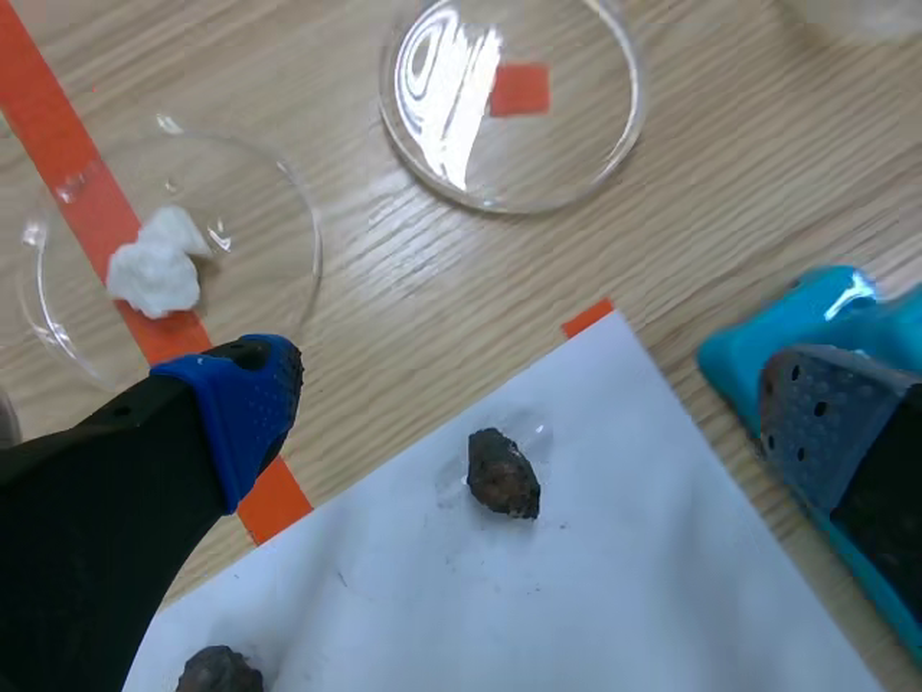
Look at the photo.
the rough dark brown mineral at pixel (504, 486) width across (cm): 2.0
range to the rough dark brown mineral at pixel (504, 486) (cm): 16.5
